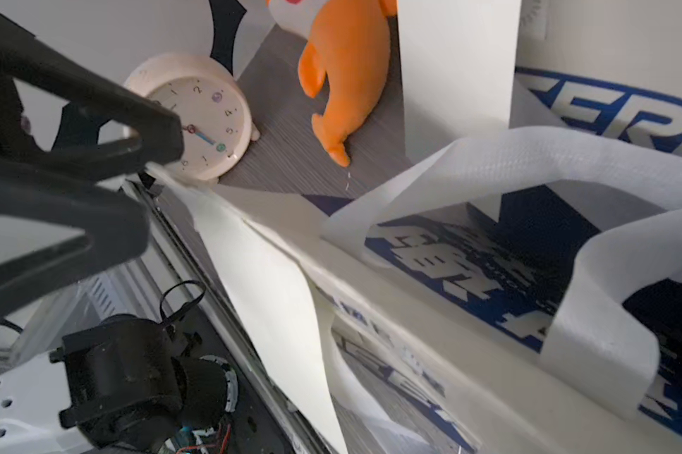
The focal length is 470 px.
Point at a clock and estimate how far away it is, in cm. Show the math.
Pixel: (186, 82)
Endpoints: (165, 53), (225, 172)
Apparent span = sqrt((225 - 165)^2 + (172 - 53)^2) = 133 px
True span: about 12.7 cm
Distance = focal length * true span / apparent span = 470 * 12.7 / 133 = 44.9 cm
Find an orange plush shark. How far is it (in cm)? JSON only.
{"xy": [332, 2], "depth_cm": 42.2}
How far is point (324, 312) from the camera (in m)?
0.158
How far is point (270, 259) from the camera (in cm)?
15.0
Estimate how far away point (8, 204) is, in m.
0.116
